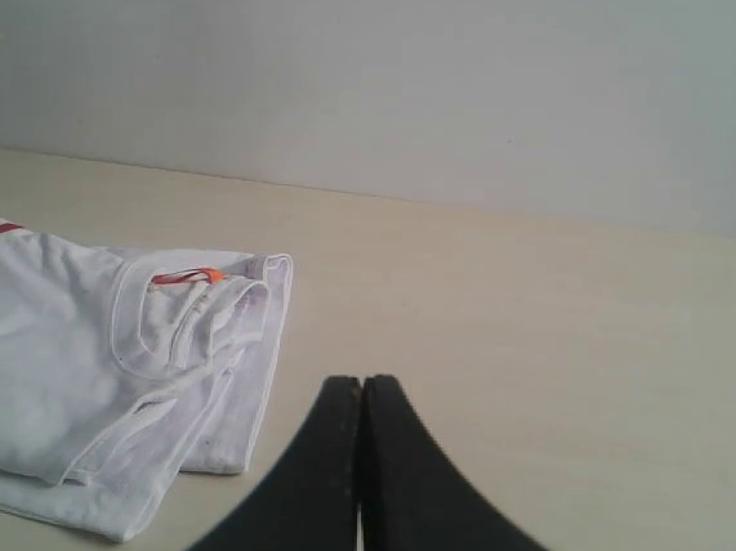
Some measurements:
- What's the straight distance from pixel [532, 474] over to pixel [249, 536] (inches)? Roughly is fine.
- 14 in
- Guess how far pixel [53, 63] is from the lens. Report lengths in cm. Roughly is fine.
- 66 cm
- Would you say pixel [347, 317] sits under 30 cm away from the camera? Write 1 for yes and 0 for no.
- 0
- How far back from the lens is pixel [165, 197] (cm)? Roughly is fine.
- 64 cm
